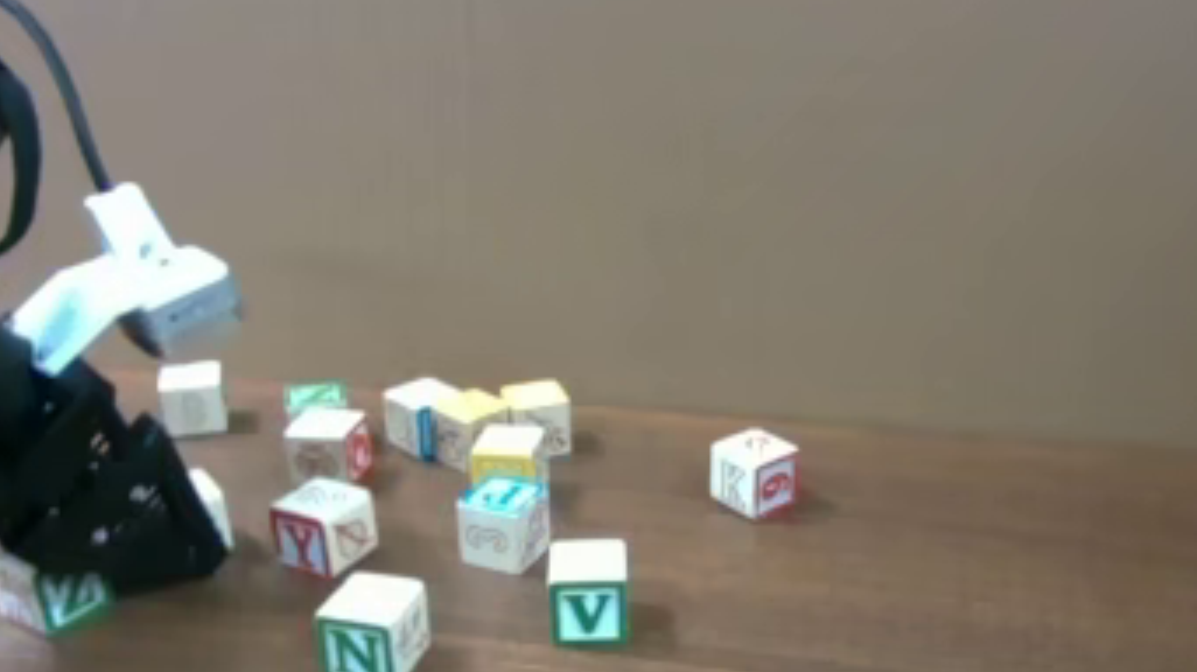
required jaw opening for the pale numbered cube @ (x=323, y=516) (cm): 4
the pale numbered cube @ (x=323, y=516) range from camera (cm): 47
